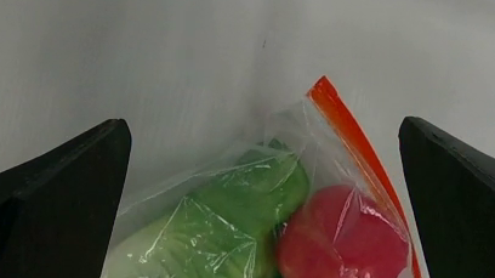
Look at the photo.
1. With x increasing rightward, is the step dx from the red tomato at (x=341, y=251) to the image centre positive?
no
2. If a grasp were aimed at the exact centre of this view, on which side of the red tomato at (x=341, y=251) would the gripper close, right or left?
left
